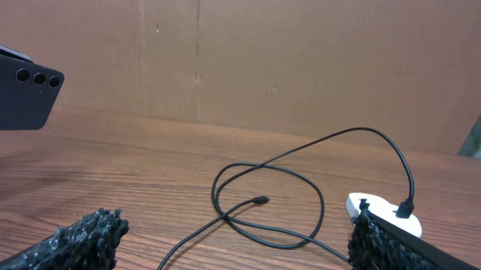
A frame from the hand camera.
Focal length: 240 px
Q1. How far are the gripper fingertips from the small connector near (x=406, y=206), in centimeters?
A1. approx. 27.8 cm

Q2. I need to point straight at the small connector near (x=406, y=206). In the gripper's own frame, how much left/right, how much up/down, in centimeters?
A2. right: 19.7 cm, down: 12.4 cm

